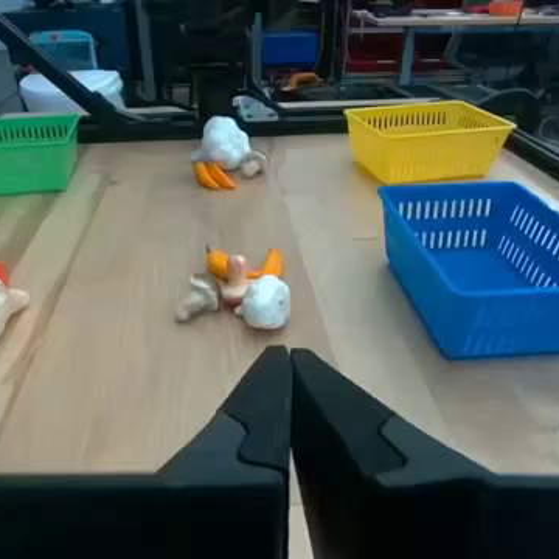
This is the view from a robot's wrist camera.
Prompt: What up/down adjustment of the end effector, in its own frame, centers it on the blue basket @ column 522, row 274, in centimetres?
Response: Down by 6.9cm.

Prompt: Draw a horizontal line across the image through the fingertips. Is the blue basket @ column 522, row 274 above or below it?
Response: Above.

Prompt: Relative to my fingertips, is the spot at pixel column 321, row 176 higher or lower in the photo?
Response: Higher.

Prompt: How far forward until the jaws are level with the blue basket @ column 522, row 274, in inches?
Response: Approx. 10.0in.

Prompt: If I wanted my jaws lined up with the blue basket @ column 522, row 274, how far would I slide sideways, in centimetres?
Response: Right by 19.6cm.

